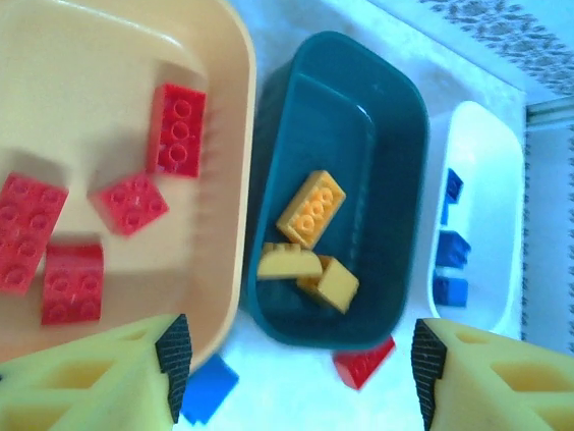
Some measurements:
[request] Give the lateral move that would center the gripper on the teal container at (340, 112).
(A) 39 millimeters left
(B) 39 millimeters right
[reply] B
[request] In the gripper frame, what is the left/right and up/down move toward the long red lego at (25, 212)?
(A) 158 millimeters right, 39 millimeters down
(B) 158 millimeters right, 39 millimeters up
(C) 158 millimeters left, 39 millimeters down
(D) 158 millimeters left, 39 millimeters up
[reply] C
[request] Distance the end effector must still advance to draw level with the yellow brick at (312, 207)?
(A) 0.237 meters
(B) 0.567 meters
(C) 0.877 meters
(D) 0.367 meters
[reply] A
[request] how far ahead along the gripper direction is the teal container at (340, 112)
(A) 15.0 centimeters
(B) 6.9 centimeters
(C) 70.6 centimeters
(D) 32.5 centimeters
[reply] D
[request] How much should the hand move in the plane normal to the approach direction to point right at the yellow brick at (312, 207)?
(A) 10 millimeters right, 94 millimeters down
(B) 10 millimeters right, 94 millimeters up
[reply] A
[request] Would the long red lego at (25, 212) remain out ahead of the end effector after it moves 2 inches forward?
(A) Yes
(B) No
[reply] A
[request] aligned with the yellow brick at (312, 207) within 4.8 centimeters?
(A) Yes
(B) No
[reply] B
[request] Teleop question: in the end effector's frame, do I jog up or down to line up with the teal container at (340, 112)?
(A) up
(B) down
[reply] B
